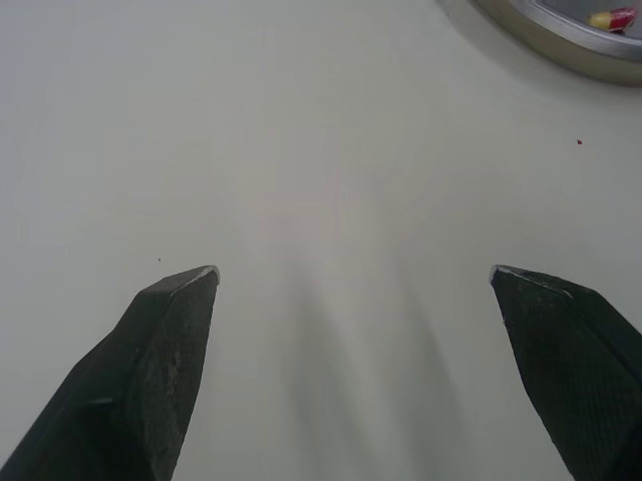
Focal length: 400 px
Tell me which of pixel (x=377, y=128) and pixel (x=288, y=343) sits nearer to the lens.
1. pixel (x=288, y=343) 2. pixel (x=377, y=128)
1. pixel (x=288, y=343)
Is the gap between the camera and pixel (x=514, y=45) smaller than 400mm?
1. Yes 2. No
1. Yes
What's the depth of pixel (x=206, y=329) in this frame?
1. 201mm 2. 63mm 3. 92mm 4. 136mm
3. 92mm
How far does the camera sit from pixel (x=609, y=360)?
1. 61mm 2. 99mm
1. 61mm
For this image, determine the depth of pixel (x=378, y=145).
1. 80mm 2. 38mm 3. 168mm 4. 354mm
3. 168mm
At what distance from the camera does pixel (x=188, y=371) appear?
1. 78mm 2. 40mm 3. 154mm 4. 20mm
1. 78mm
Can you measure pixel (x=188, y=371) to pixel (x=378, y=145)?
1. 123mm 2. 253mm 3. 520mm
1. 123mm
